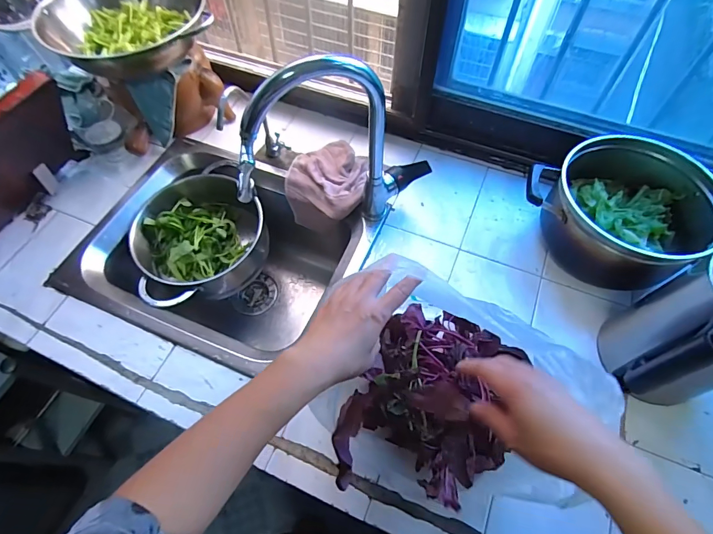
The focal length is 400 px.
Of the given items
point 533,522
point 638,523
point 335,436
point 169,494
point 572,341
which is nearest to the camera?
point 638,523

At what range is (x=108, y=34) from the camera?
2.370ft

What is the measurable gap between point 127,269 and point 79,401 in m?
0.549

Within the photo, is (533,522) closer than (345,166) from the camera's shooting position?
Yes

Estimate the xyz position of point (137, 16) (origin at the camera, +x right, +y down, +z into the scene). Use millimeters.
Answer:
(-407, -466, 743)

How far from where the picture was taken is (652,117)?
2.347 feet

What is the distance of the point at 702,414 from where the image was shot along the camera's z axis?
0.584 metres

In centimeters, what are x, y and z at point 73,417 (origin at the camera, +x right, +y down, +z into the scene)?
(-72.0, 38.3, 101.8)

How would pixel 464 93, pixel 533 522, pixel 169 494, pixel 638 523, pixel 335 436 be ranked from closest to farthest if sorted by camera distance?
pixel 638 523, pixel 169 494, pixel 335 436, pixel 533 522, pixel 464 93

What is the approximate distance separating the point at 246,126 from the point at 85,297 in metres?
0.447

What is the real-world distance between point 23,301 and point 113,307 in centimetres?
16.2

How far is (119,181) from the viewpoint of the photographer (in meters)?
0.809

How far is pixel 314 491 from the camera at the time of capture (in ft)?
1.808

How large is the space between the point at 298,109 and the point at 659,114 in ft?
2.311

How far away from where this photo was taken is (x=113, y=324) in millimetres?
660

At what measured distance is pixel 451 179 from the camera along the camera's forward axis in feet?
2.674

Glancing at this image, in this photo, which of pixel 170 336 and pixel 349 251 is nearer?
pixel 170 336

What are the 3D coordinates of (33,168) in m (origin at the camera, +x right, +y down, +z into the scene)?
(-0.564, -0.172, 0.699)

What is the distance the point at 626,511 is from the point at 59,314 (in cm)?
79.6

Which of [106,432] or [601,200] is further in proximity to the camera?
[106,432]

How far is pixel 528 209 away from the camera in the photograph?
77.5 cm

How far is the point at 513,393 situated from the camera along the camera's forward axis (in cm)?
33.1

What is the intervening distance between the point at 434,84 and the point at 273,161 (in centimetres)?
35.2
